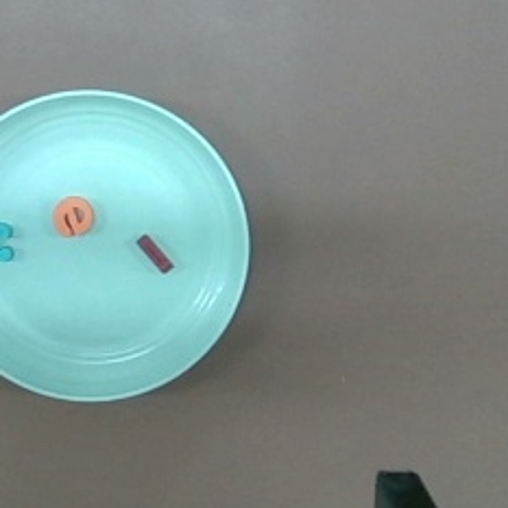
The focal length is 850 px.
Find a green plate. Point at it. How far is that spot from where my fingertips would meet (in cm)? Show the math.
Where the fingertips would meet: at (128, 490), depth: about 16.4 cm
Green plate: at (79, 319), depth: about 55.0 cm
Forward = object depth - fingertip depth = 55.0 - 16.4 = 38.6 cm
Right of the fingertips: about -5.6 cm
Down from the fingertips: about 3.4 cm
Distance = sqrt(forward^2 + right^2 + down^2) = sqrt(38.6^2 + (-5.6)^2 + 3.4^2) = 39.2 cm
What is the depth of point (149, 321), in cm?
55.2
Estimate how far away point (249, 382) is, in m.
0.567
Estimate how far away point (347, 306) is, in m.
0.564
